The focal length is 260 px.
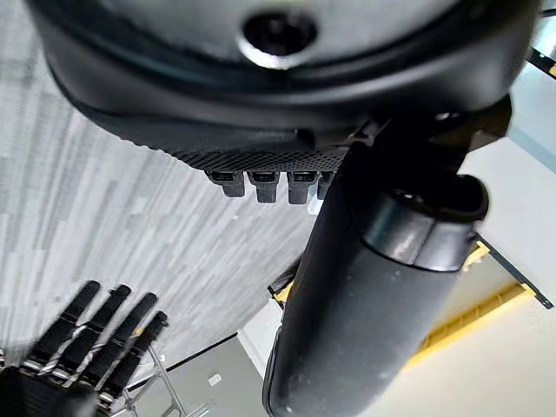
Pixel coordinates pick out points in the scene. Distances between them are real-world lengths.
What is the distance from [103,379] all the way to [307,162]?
0.26 m

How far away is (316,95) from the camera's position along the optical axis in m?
0.05

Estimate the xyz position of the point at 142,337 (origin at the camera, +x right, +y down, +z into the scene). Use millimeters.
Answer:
(-140, 109, 247)

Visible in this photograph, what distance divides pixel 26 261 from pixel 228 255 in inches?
35.89

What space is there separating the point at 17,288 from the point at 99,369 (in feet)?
3.19

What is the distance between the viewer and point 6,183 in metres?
0.59

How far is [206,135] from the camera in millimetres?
63

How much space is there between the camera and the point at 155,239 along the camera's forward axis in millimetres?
1068

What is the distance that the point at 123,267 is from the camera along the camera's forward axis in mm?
1074

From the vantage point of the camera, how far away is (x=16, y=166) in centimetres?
57.6

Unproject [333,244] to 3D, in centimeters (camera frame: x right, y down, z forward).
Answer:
(1.0, 0.6, 6.1)

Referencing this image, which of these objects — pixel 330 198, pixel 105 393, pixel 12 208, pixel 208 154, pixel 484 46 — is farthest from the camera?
pixel 12 208

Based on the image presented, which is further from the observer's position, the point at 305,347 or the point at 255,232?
the point at 255,232

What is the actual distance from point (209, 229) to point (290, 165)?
1.23m

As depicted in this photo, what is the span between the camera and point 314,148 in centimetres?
6.9

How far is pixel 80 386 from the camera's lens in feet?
0.67

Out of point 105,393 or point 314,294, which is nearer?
point 314,294

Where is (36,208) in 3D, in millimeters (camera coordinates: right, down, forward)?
(-683, -32, 694)

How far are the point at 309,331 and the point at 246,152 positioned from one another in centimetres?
5.7

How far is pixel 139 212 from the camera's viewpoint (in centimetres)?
91.6

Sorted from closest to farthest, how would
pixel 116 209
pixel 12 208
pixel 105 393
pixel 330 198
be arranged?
pixel 330 198, pixel 105 393, pixel 12 208, pixel 116 209

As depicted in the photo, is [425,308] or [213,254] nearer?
[425,308]

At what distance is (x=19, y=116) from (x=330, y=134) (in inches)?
29.04
